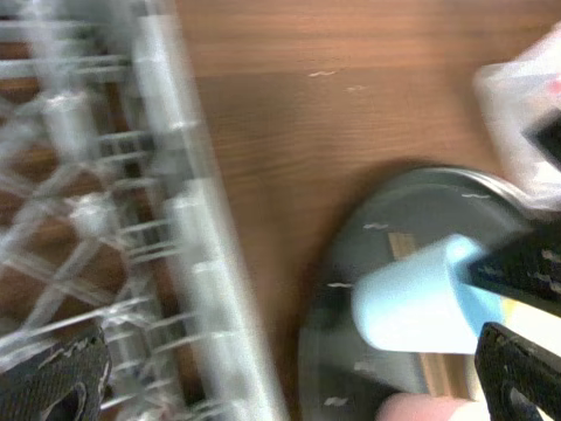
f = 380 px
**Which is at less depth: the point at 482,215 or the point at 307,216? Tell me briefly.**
The point at 307,216 is in front.

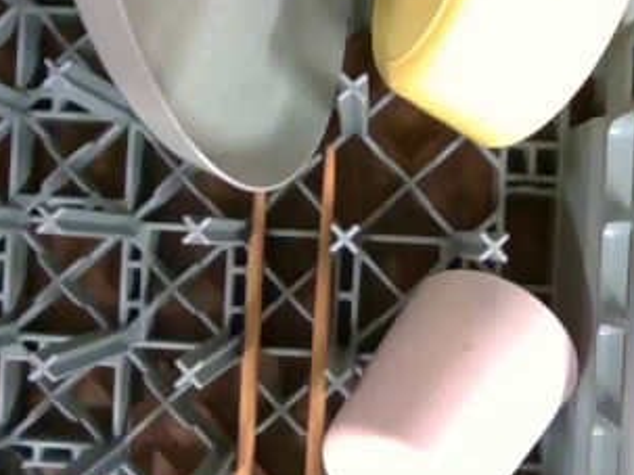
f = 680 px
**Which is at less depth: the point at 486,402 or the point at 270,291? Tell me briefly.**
The point at 486,402 is in front.

